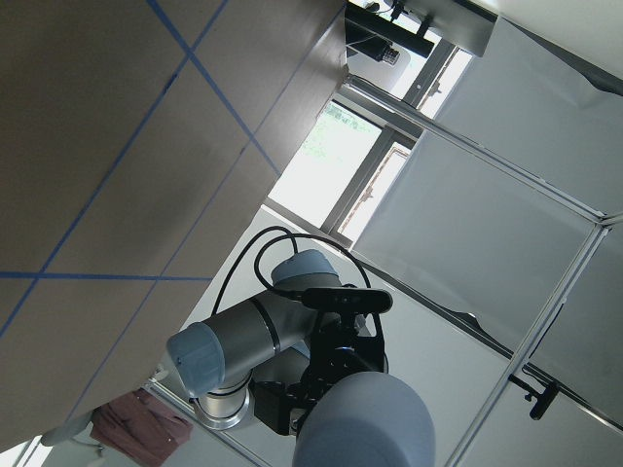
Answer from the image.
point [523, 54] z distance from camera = 2687 millimeters
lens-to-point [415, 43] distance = 1124 millimeters
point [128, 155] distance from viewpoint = 683 millimeters
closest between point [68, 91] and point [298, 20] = point [68, 91]
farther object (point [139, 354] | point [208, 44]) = point [139, 354]
